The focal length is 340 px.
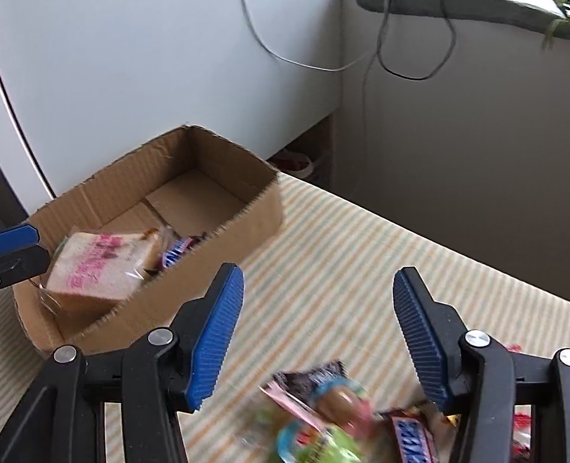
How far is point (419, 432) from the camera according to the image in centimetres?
17.7

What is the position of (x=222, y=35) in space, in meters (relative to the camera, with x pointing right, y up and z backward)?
(-0.096, 0.277, -0.419)

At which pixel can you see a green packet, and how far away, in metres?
(308, 456), 0.177 metres

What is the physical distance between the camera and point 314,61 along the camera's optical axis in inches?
23.70

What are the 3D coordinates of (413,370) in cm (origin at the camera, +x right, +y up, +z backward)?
(9.2, -10.7, -22.4)

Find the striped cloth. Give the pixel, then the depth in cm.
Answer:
[505,311], 24.0 cm

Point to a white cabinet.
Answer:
(139, 22)

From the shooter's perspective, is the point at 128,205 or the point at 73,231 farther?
the point at 128,205

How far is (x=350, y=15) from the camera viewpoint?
0.569 meters

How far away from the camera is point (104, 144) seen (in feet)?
1.201

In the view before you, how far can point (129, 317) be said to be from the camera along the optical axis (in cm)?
22.5

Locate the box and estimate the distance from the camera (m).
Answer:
(252, 219), 0.280 m

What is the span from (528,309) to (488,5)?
1.595 ft

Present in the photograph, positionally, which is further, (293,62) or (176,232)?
(293,62)

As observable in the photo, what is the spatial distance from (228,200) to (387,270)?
0.184 meters

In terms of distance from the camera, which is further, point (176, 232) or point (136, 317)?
point (176, 232)

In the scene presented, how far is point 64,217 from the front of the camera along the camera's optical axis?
311 mm

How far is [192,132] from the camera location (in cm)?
37.5

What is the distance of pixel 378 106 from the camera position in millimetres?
666

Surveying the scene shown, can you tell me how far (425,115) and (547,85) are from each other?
0.260 meters

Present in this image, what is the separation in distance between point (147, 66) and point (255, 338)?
1.104 feet
